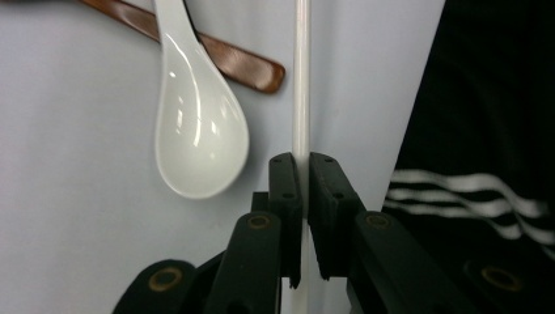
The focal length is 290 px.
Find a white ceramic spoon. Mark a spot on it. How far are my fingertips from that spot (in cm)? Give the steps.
Where the fingertips would meet: pixel (301, 176), depth ~ 11.4 cm
White ceramic spoon: pixel (200, 127), depth ~ 12.5 cm
Ahead = object depth - fingertip depth = 12.5 - 11.4 = 1.1 cm
Right of the fingertips ~ -4.3 cm
Down from the fingertips ~ -2.1 cm
Distance = sqrt(ahead**2 + right**2 + down**2) = sqrt(1.1**2 + (-4.3)**2 + (-2.1)**2) = 4.9 cm
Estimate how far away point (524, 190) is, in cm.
17.4
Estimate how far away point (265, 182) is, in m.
0.138
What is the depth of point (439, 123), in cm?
18.3
